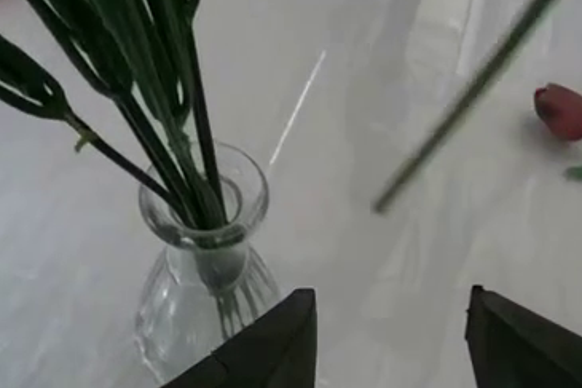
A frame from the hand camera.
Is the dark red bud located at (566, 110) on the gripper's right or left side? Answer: Right.
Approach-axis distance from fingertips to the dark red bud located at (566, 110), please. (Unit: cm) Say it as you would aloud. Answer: Twenty-eight centimetres.
